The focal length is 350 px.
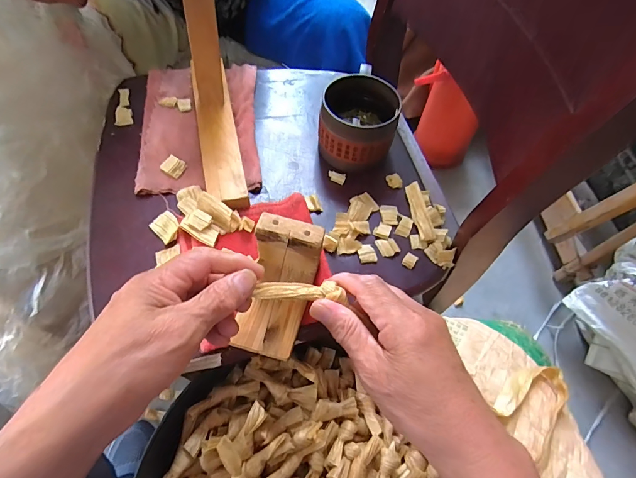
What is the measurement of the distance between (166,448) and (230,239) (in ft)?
0.730

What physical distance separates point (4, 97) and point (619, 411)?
1.148 meters

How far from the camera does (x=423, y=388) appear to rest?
0.213 meters

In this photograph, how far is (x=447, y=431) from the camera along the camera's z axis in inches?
8.08

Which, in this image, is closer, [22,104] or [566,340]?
[22,104]

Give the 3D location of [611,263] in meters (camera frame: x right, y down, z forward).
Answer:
(0.594, 0.049, 0.715)

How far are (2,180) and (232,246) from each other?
0.307m

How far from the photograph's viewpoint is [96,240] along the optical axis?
0.384 m

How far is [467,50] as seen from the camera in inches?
14.89

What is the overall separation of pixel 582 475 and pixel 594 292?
334 mm

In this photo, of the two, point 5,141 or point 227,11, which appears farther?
point 227,11

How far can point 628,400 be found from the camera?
2.374 ft

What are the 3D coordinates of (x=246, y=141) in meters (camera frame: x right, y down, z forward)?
(-0.094, -0.127, 0.464)

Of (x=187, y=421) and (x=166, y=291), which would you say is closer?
(x=166, y=291)

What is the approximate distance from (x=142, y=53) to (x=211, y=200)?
16.68 inches

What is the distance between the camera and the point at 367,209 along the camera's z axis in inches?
16.76

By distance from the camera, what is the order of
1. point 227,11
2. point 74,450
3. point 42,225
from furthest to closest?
point 227,11 > point 42,225 > point 74,450

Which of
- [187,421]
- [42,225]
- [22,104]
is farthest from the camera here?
[42,225]

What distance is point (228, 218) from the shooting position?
1.270 ft

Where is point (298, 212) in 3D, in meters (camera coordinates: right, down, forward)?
(-0.023, -0.030, 0.405)

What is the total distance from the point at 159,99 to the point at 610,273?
855 mm

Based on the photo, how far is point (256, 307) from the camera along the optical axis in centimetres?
34.1

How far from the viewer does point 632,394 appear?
71.6cm
